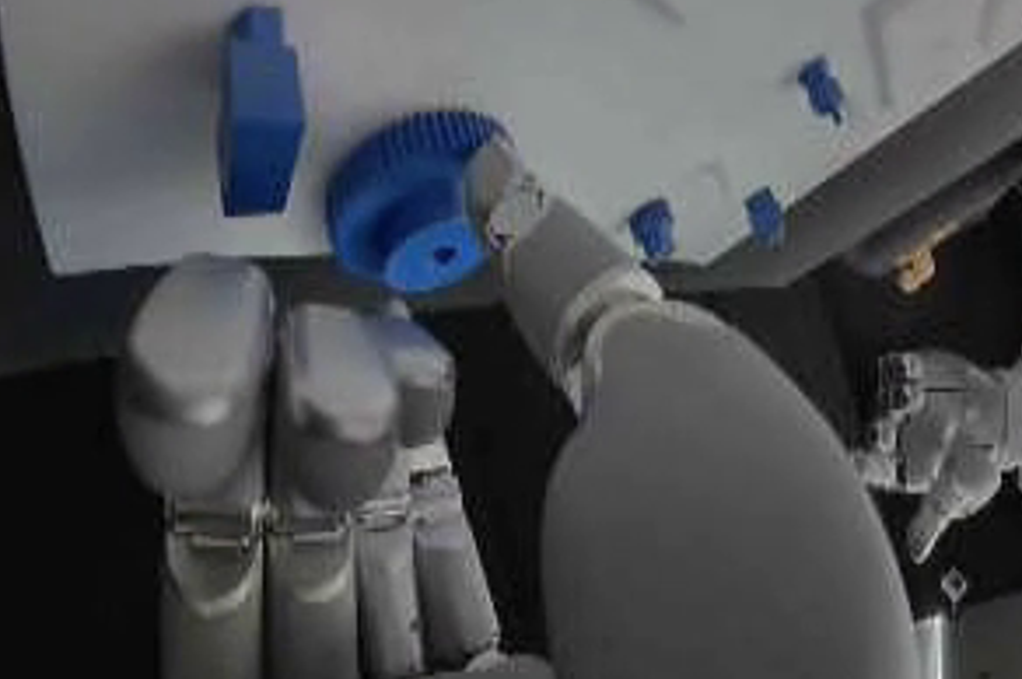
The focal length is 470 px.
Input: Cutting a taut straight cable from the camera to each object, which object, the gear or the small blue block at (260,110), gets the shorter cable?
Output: the small blue block
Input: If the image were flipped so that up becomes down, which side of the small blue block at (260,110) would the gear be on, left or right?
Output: right
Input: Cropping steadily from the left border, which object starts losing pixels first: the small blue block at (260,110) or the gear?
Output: the small blue block
